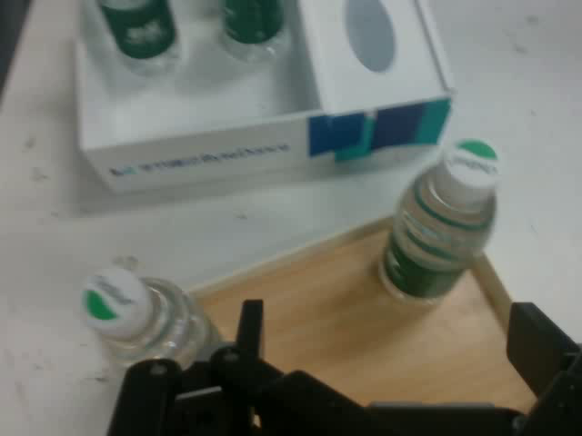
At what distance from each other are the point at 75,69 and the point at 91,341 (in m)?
0.282

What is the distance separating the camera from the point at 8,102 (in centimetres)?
55.1

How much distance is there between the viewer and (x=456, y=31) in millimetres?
562

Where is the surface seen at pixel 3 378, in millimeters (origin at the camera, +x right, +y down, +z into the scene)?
(-231, 129, 444)

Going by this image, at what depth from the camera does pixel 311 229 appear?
1.588 ft

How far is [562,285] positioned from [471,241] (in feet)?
0.557

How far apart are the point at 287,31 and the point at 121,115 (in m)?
0.181

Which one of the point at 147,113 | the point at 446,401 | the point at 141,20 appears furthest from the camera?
the point at 147,113

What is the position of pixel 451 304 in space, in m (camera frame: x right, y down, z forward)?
(0.131, 0.072, 0.451)

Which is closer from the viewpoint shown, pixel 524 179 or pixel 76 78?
pixel 524 179

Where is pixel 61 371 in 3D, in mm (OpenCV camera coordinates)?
(-184, 124, 444)

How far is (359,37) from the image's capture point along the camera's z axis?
0.471m

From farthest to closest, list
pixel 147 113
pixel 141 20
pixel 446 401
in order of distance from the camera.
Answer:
1. pixel 147 113
2. pixel 141 20
3. pixel 446 401

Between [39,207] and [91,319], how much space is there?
0.274 meters

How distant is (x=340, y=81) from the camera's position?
455 millimetres

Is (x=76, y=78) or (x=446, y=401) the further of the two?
(x=76, y=78)

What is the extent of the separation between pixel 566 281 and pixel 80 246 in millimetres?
413

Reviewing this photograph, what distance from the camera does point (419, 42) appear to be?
46.5 centimetres

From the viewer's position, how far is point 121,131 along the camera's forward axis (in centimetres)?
52.8

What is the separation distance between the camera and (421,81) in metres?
0.452

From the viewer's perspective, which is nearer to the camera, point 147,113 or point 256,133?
point 256,133

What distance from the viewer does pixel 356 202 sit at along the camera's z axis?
49.2cm

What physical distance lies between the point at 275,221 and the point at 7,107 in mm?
295
